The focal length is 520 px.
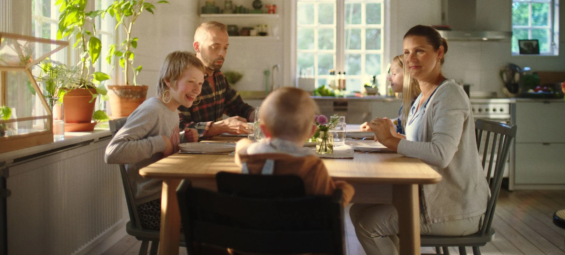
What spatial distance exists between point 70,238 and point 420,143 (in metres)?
1.68

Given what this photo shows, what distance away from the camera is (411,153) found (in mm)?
1889

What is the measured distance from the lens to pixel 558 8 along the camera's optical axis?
5562mm

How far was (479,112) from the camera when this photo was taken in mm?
4934

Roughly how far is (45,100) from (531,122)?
14.0ft

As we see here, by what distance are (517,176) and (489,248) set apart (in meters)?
2.00

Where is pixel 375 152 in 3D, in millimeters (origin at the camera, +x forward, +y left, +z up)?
(2064, -373, -99)

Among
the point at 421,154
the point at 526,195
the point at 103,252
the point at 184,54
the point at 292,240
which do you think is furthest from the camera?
the point at 526,195

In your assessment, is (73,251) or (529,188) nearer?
(73,251)

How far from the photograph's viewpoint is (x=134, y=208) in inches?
79.6

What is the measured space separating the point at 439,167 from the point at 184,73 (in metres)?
1.11

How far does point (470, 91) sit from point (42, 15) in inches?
174

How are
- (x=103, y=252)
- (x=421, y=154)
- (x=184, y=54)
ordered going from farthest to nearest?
(x=103, y=252) > (x=184, y=54) > (x=421, y=154)

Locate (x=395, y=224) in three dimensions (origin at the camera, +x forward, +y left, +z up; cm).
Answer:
(194, -42, -36)

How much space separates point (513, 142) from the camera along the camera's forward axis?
4910 mm

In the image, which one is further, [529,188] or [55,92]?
[529,188]

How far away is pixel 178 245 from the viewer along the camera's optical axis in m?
1.81

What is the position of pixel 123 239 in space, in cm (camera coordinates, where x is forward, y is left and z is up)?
(320, 99, -70)

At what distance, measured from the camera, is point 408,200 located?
66.2 inches

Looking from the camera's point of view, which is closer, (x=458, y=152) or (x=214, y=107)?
(x=458, y=152)

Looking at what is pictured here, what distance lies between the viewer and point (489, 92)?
555cm

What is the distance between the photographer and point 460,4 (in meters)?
5.29

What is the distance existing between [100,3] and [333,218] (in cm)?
291
